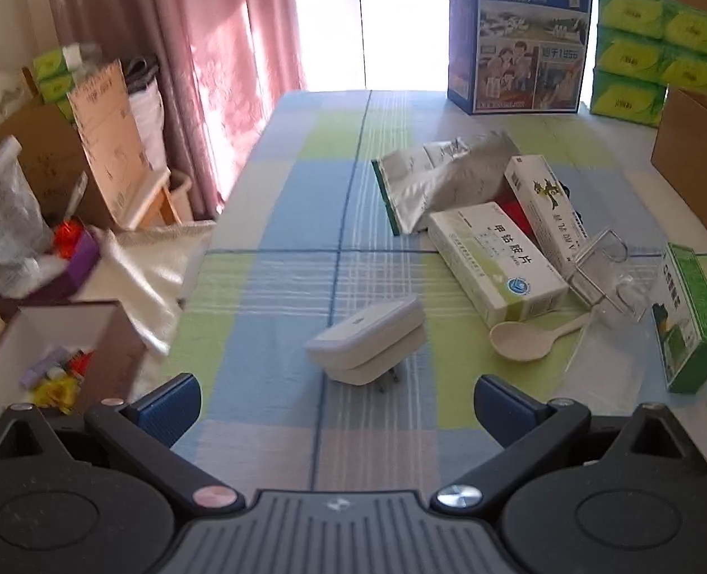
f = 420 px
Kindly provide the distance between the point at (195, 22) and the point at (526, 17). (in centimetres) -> Roughly 124.5 cm
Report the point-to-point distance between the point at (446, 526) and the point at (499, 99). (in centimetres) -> Roughly 65.5 cm
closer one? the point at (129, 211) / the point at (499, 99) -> The point at (499, 99)
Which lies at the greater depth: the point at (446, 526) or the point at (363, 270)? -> The point at (363, 270)
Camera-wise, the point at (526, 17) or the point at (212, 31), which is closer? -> The point at (526, 17)
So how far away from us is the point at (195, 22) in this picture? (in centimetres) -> Roughly 122.0 cm
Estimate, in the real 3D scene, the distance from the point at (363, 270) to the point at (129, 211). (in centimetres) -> Roughly 97.9 cm
